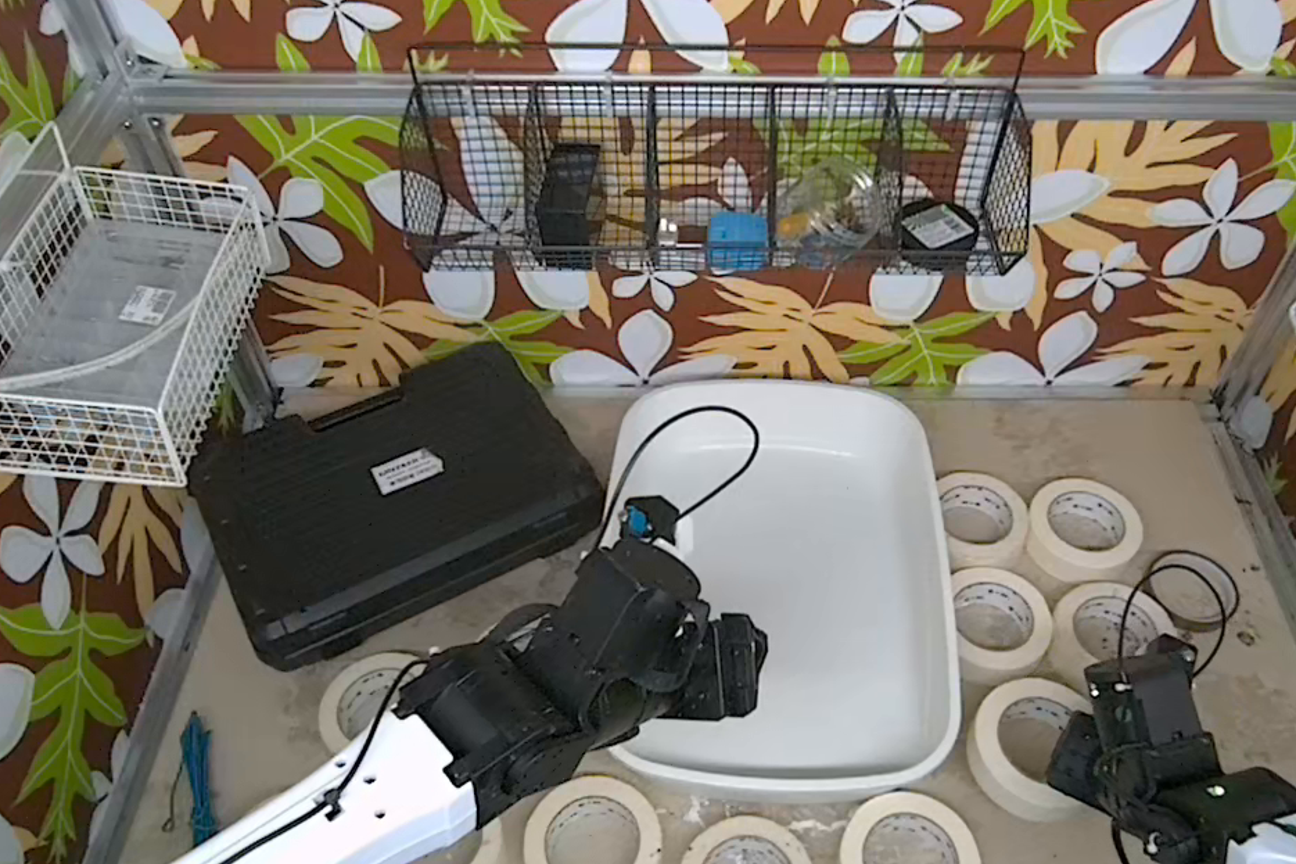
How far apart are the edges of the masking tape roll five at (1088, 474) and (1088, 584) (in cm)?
12.0
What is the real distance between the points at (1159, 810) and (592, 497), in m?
0.603
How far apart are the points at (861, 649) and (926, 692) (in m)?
0.074
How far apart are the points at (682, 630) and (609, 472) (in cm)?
49.9
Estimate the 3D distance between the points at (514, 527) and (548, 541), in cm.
3.8
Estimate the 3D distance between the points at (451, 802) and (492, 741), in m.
0.036
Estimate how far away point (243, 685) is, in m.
0.979
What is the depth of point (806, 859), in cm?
84.4
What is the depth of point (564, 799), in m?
0.877
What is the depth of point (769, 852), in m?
0.861
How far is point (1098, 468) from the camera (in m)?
1.175
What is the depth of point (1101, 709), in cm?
70.8
